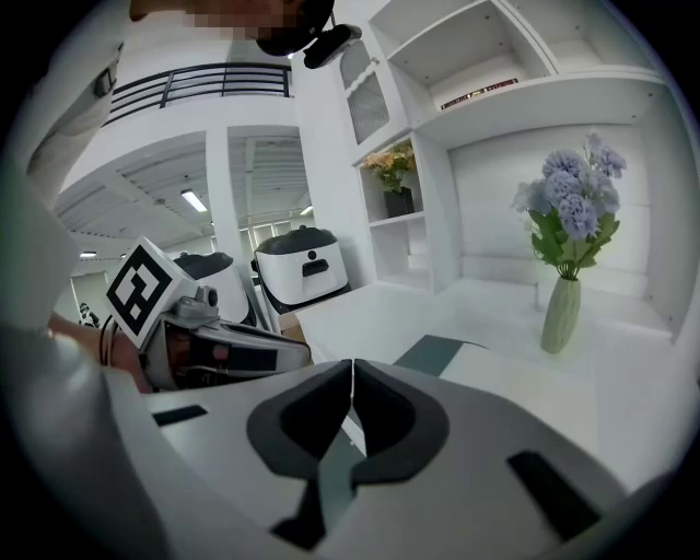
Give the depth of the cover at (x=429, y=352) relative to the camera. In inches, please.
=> 10.6
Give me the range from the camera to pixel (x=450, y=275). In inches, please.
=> 21.3
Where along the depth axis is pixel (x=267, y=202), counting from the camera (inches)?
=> 147.6
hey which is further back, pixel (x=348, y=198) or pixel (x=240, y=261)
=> pixel (x=240, y=261)
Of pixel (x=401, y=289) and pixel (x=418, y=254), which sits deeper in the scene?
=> pixel (x=418, y=254)
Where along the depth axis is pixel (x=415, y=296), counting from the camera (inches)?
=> 20.3
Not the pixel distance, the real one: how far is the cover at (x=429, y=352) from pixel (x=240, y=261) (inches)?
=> 64.3
